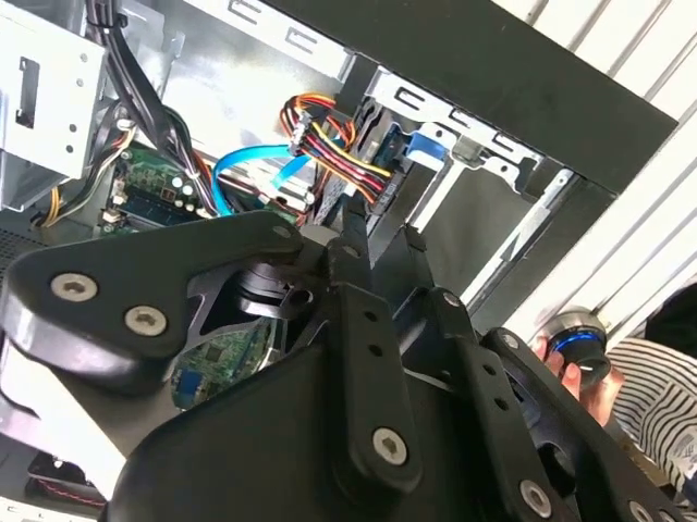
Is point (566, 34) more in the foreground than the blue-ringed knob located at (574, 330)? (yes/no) yes
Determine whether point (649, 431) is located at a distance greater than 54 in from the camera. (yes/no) no
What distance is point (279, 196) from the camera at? 34.0 cm
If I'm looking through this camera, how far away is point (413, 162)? 20.1 cm
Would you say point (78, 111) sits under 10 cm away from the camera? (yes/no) no
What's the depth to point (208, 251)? 9.1 cm
